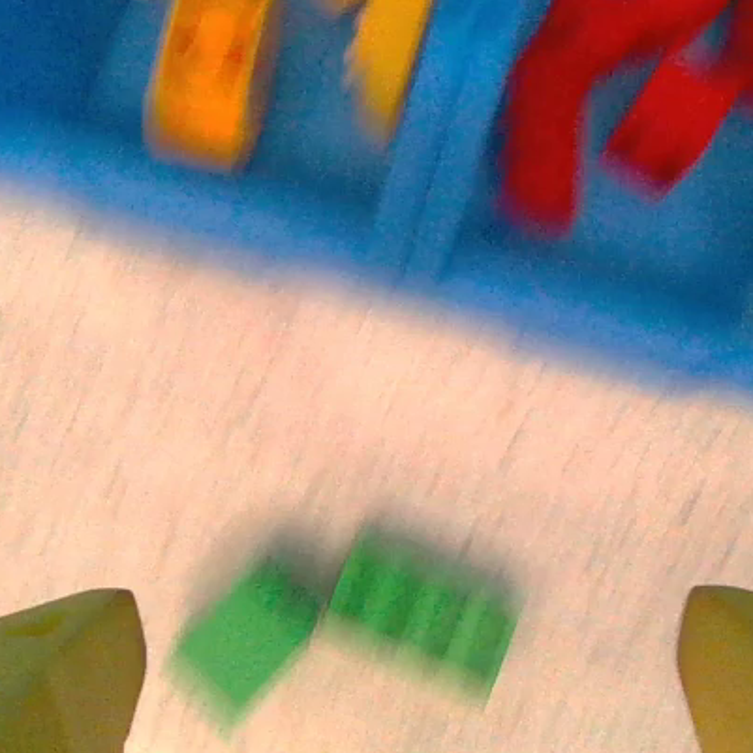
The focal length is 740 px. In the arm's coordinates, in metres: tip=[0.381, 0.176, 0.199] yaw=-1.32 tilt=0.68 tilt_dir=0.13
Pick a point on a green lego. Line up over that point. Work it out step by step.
Green lego: pixel (231, 654)
Where the gripper would land: (364, 553)
Gap right in the picture: about -0.043 m
Gap up in the picture: about -0.030 m
Picture right, in the arm's axes = (cos(yaw), sin(yaw)) = (cos(-1.32), sin(-1.32)) = (0.248, -0.969)
Picture up, in the arm's axes = (-sin(yaw), cos(yaw)) = (0.969, 0.248)
Move = gap right * picture right + gap up * picture up = -0.043 * (0.248, -0.969) + (-0.030) * (0.969, 0.248) = (-0.040, 0.034) m
Goal = tip + move = (0.381, 0.176) + (-0.040, 0.034) = (0.341, 0.210) m
Distance to move = sqrt((-0.040)^2 + 0.034^2) = 0.052 m
Lined up before moving (within 0.02 m)? 0.052 >= 0.02, so no
